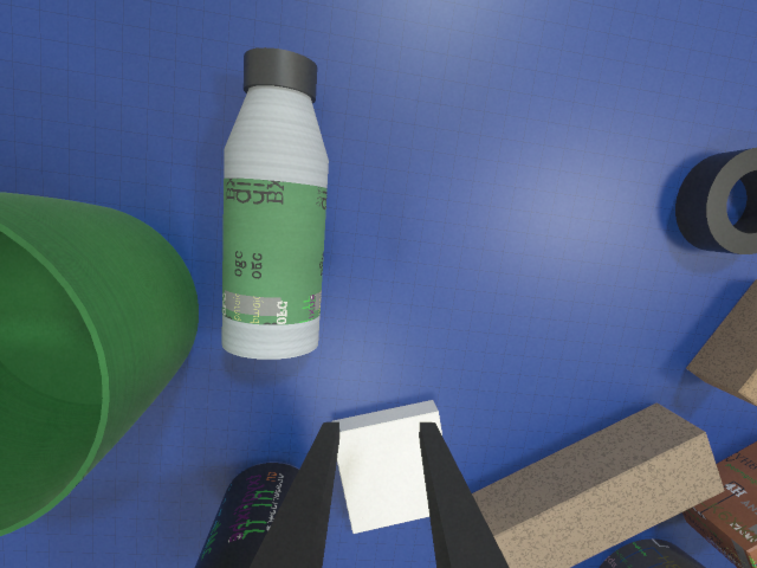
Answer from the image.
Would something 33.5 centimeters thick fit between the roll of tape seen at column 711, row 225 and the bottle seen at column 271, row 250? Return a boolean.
false

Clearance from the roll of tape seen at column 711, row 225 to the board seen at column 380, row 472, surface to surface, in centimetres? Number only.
16.8

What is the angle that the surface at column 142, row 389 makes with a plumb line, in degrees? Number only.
1

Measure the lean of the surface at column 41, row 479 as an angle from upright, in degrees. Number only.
1

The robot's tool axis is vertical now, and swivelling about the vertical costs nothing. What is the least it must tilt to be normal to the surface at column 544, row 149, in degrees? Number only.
0

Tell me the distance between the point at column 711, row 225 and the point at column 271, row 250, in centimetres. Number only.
21.8

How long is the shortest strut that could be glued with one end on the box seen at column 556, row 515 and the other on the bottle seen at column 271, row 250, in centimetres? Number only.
13.4

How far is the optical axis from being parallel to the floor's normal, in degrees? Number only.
12

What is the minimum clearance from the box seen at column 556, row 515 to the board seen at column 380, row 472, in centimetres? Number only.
0.6

